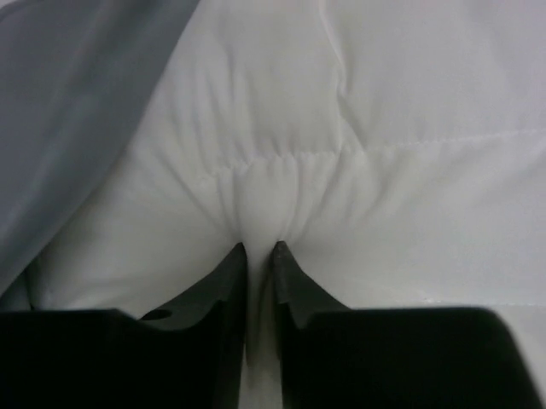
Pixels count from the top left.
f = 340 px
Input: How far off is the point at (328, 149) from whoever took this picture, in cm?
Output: 17.1 centimeters
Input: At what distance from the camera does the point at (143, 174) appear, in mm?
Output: 181 millimeters
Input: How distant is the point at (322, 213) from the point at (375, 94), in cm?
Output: 6.7 centimeters
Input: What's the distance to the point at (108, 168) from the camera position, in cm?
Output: 18.5 centimeters
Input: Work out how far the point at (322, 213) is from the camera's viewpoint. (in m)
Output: 0.172 meters
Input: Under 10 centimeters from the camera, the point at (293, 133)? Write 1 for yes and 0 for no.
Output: 0
